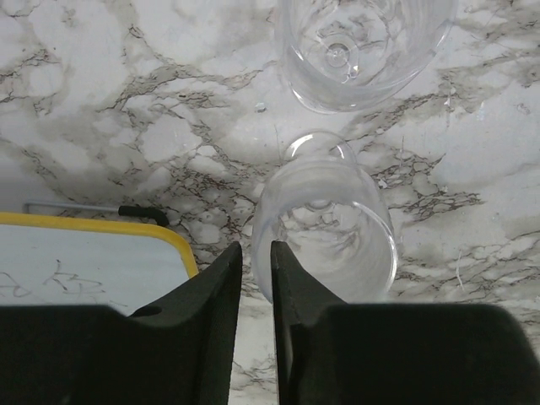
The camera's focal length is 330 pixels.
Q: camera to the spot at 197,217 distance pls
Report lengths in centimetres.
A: 32.4
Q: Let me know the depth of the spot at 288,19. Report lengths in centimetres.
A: 27.2
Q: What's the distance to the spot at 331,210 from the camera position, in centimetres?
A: 29.6
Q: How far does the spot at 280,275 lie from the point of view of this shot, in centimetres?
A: 10.1
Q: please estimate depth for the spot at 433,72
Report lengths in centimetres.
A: 27.2
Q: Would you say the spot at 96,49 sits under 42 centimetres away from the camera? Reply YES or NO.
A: YES.
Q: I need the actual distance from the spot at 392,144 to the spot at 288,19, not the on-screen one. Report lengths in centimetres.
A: 13.8
